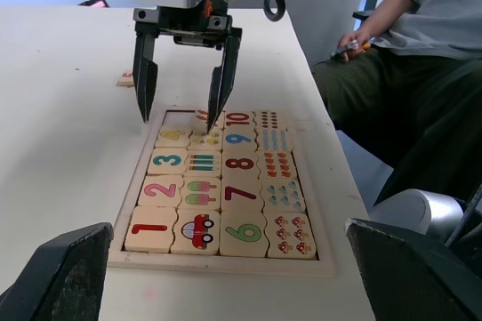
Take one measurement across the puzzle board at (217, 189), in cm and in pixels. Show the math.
Physical size ≈ 13.2 cm
Edges: (129, 186), (313, 194)
Size in the image = sqrt((313 - 129)^2 + (194 - 186)^2) = 184 px
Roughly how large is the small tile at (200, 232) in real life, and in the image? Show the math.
Physical size ≈ 2.8 cm
Edges: (174, 231), (219, 233)
Size in the image = sqrt((219 - 174)^2 + (233 - 231)^2) = 45 px
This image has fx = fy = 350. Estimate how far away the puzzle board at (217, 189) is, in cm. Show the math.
Distance = focal length * physical size / size in the image = 350 * 13.2 / 184 = 25.1 cm
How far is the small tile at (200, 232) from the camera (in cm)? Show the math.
Distance = focal length * physical size / size in the image = 350 * 2.8 / 45 = 21.8 cm
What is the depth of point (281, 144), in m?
0.29
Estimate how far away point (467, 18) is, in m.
0.89
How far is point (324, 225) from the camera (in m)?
0.23
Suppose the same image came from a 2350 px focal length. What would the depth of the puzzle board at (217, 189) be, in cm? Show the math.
Distance = focal length * physical size / size in the image = 2350 * 13.2 / 184 = 168.6 cm
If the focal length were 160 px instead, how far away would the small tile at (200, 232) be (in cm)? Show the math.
Distance = focal length * physical size / size in the image = 160 * 2.8 / 45 = 10.0 cm
